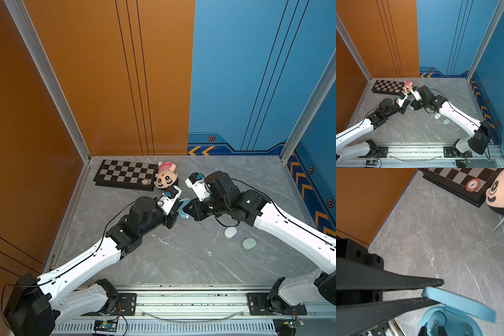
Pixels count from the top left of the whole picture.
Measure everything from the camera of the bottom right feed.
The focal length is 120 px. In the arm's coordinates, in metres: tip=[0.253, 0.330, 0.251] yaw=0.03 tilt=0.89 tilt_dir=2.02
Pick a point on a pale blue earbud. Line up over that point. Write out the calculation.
Pale blue earbud: at (435, 320)
Going straight down, the gripper lands at: (434, 329)
Error right in the image ≈ 0.001 m
Error up in the image ≈ 0.007 m
Image right, in the arm's axes = (cos(yaw), sin(yaw)) = (cos(0.03), sin(0.03)) = (1.000, 0.030)
Image up, in the arm's axes = (-sin(yaw), cos(yaw)) = (-0.030, 1.000)
Move = error right × image right + error up × image up = 0.001 × (1.000, 0.030) + 0.007 × (-0.030, 1.000) = (0.001, 0.007) m
Target = tip + move = (0.253, 0.330) + (0.001, 0.007) = (0.254, 0.337) m
Length of the move = √(0.001² + 0.007²) = 0.007 m
Already lined up (within 0.02 m)? 0.007 < 0.02, so yes
